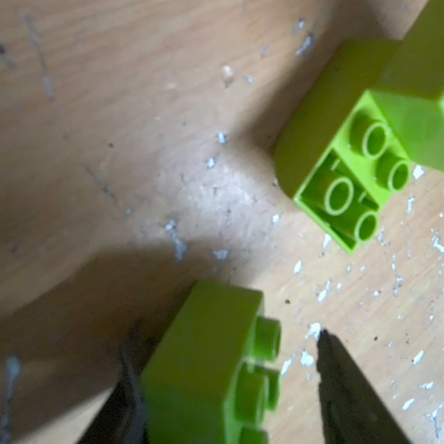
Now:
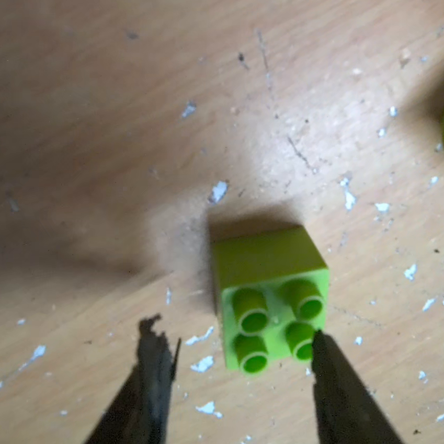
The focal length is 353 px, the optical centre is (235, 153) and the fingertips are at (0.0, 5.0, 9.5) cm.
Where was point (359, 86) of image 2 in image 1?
[176, 104]
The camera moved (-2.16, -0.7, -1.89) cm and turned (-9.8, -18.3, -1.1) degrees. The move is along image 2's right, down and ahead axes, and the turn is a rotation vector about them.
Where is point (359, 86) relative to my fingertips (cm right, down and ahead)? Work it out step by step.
In image 1: (176, 104)
Lens distortion: small
With the camera's turn undone = (176, 104) rotated by (9.8, 18.3, 1.1) degrees = (292, 40)
Shift in x = 292 - 359 = -67 px
Pixels from centre = 292 - 235 = 57 px
Depth = (focal length × move right - pixels from centre × move ahead) / shift = (353 × (-2.16) - 57 × (-1.89)) / (-67) = (-762.48 - (-107.73)) / (-67) = -654.75 / (-67) = 9.8 cm
Right of the camera = (x - centre x) × depth / focal length = (359 - 235) × 9.8 / 353 = 3.4 cm
Down from the camera = (y - centre y) × depth / focal length = (86 - 153) × 9.8 / 353 = -1.9 cm
Offset = (right, down, depth) - fingertips = (3.4, -1.9, 9.8) - (0.0, 5.0, 9.5) = (3.4, -6.9, 0.3) cm
Would closing now pinch that exact spot? no
